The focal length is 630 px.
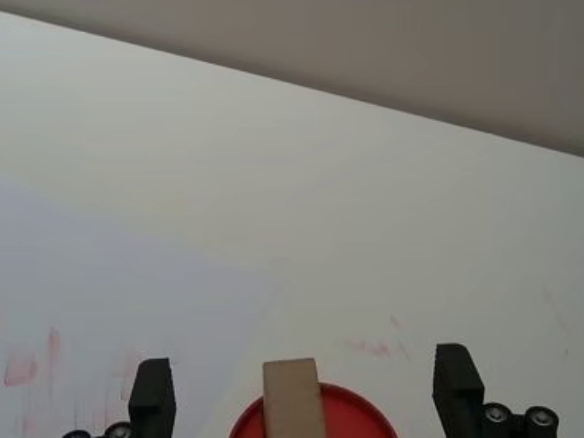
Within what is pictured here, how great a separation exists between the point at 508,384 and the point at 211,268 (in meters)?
0.142

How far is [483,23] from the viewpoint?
35.5 centimetres

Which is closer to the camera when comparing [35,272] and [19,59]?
[35,272]

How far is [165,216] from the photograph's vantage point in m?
0.323

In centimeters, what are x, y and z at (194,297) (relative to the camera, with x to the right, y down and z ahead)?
(-4.4, 3.6, 28.4)

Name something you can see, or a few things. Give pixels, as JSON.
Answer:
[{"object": "stamp", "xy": [299, 422]}]

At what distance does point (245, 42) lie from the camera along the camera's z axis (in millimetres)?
424

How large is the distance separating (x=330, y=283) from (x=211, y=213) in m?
0.075

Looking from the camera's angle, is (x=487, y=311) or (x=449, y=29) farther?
(x=449, y=29)

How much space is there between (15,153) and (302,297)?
18.5cm

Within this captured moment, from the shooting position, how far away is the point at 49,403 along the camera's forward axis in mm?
238

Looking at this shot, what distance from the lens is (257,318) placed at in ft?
0.917

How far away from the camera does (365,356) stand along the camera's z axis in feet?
0.878

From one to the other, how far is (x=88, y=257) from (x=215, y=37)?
204 millimetres

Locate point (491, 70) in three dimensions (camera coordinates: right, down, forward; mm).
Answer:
(119, -89, 373)

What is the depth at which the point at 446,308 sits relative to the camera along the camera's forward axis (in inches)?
11.52

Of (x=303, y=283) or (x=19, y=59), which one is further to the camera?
(x=19, y=59)

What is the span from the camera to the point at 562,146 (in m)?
0.389
